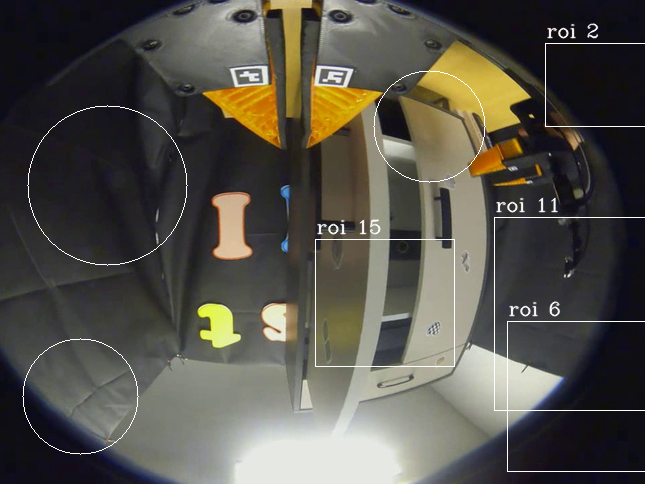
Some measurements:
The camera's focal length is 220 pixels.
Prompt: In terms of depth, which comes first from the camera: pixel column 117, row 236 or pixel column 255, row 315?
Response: Pixel column 117, row 236

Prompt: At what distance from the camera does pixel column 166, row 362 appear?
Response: 525 mm

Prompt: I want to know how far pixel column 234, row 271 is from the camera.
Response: 666 mm

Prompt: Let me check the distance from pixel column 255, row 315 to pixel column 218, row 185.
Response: 531 mm

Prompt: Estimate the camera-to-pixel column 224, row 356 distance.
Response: 693 mm

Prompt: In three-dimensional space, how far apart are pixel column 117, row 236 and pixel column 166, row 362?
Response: 561 mm

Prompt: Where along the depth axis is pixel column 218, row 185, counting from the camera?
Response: 640 mm

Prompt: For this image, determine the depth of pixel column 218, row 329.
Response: 672 mm

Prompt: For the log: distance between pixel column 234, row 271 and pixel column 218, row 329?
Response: 273 mm

